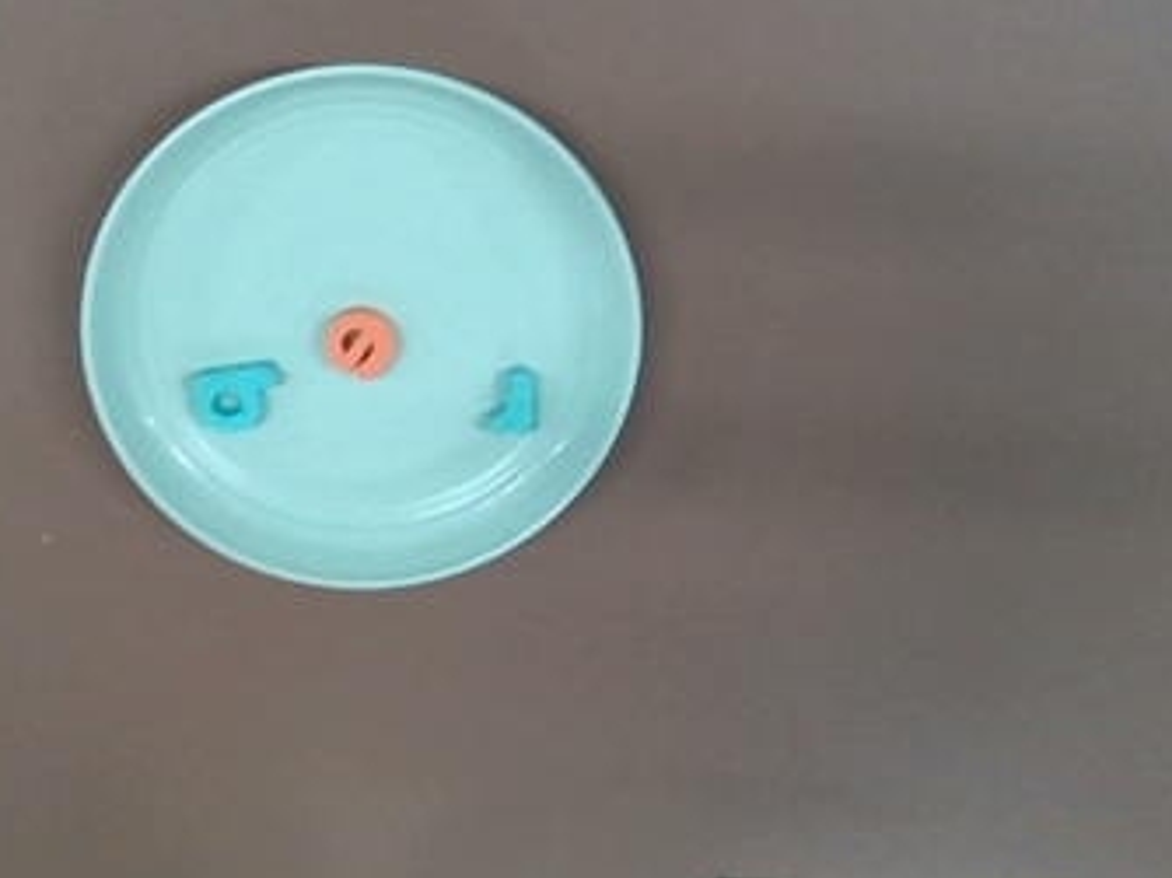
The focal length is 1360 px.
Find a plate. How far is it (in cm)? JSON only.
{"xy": [362, 299], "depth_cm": 49.6}
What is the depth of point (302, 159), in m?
0.474
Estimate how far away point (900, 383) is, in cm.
51.7
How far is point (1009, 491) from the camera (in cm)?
53.6
